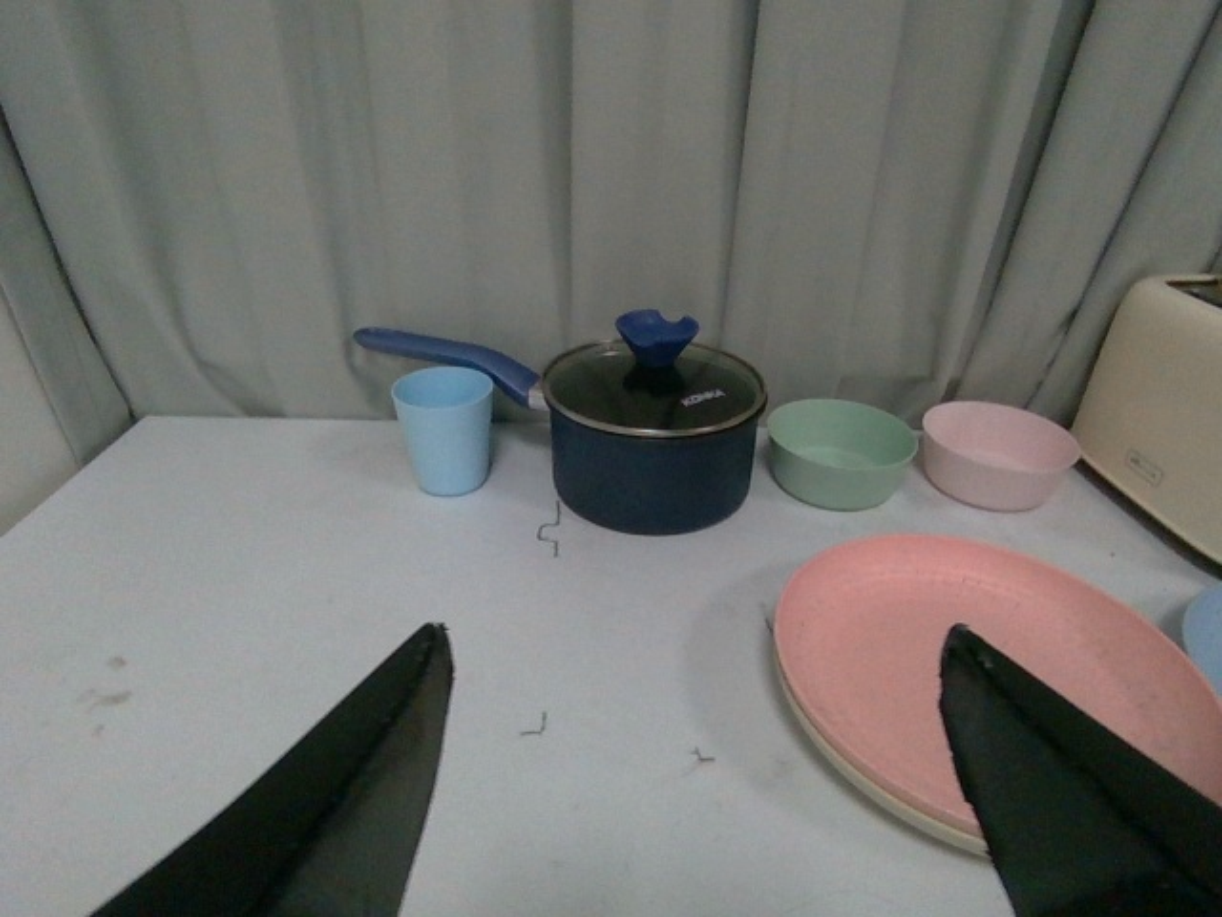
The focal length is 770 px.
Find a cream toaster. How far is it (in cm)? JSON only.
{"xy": [1148, 425], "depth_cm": 58.3}
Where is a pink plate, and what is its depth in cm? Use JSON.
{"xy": [867, 612], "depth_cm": 47.5}
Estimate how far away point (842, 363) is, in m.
0.66
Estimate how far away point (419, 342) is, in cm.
61.6
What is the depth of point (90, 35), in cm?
51.0
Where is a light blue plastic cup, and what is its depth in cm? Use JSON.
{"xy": [451, 419], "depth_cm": 55.2}
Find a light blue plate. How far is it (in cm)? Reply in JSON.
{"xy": [1203, 619], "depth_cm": 48.7}
